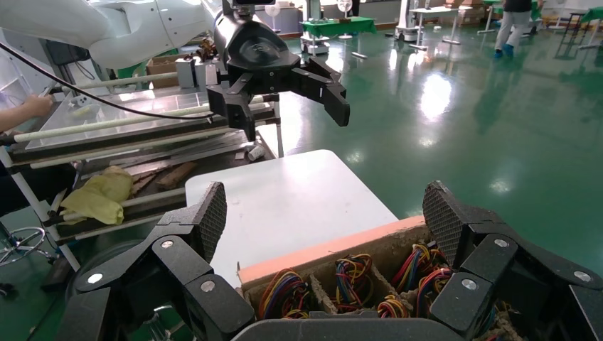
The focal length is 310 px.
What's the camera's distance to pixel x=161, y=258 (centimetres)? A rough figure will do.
around 9 cm
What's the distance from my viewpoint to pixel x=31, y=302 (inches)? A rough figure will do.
around 59 in
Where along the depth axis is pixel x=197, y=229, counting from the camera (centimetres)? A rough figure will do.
around 11 cm
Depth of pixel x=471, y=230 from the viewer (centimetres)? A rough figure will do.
around 11 cm
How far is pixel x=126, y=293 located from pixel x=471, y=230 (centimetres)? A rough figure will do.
around 11 cm
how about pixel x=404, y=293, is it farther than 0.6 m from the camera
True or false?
false
